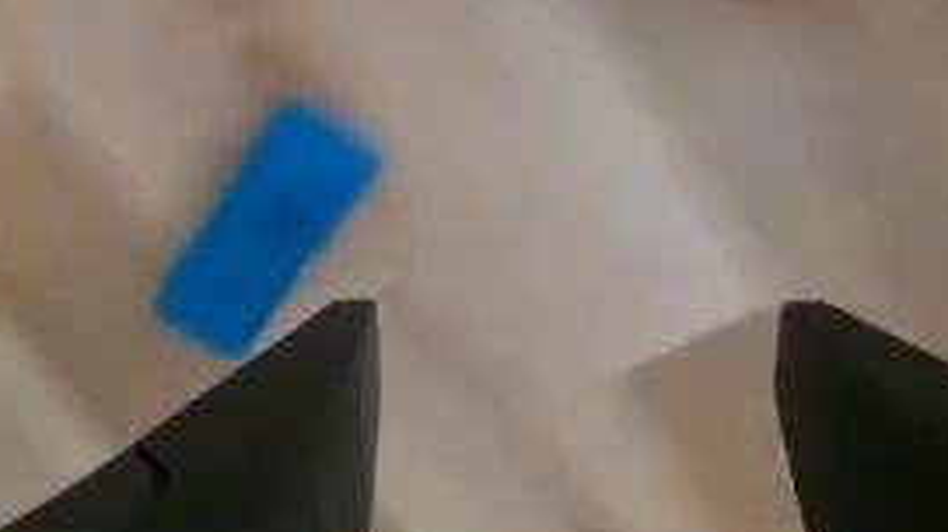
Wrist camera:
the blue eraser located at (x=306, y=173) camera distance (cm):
20
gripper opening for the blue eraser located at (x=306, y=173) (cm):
2
